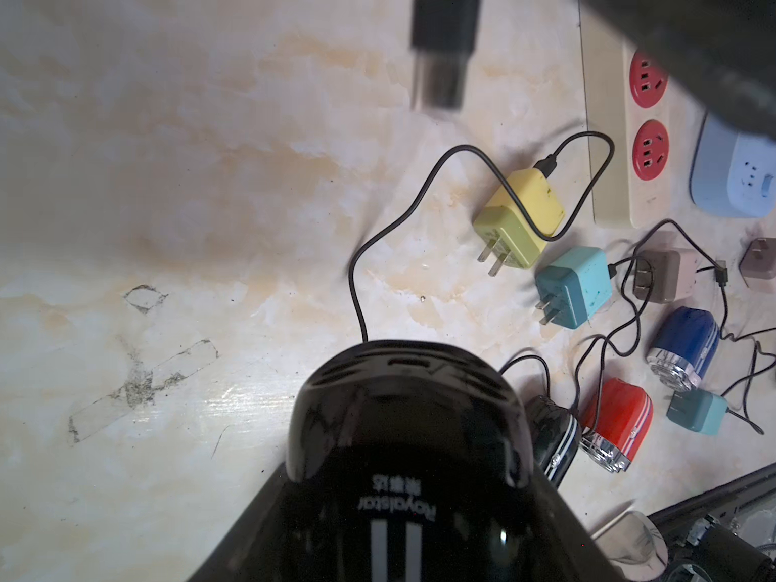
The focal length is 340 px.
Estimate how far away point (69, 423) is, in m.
0.150
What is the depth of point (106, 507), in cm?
16.2
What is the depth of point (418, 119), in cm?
19.3
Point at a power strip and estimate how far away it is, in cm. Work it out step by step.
Pixel: (625, 85)
Opposite edges: (587, 117), (667, 113)
Size in pixels = √((667 − 587)² + (117 − 113)²) = 80 px
Real size ≈ 5.3 cm
Distance = focal length × real size ÷ size in pixels = 340 × 5.3 ÷ 80 = 22.5 cm
